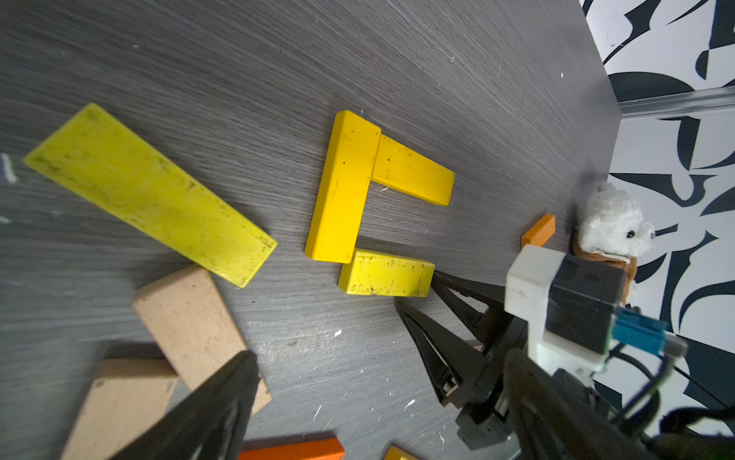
Which way must you shift to be aligned with the orange block at [542, 230]: left or right? Right
Would moving the gripper 40 centimetres in its pointing direction leave it still before the orange block at [542, 230]? (Y/N) N
